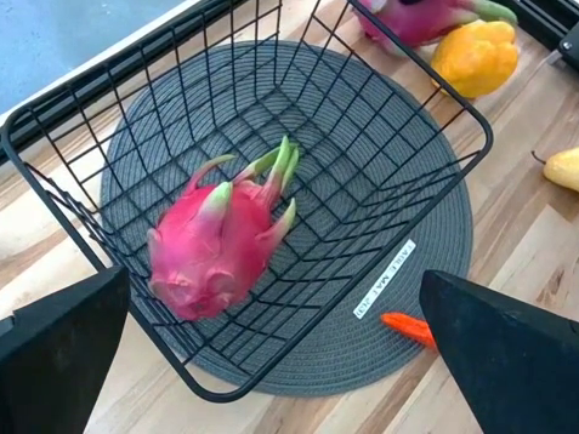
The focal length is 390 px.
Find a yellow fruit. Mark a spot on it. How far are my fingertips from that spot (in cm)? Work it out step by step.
Where the fingertips would meet: pixel (284, 288), depth ≈ 11.0 cm
Yellow fruit: pixel (476, 53), depth ≈ 40.9 cm
Forward = object depth - fingertip depth = 40.9 - 11.0 = 29.9 cm
Right of the fingertips ≈ 23.0 cm
Down from the fingertips ≈ -19.3 cm
Straight-line distance = sqrt(forward^2 + right^2 + down^2) = sqrt(29.9^2 + 23.0^2 + (-19.3)^2) = 42.4 cm
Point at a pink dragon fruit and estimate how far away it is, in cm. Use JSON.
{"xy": [214, 240], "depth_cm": 27.1}
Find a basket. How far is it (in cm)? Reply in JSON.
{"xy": [227, 81], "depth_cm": 42.5}
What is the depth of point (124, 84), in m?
0.410
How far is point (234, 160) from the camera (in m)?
0.397
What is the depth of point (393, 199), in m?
0.398
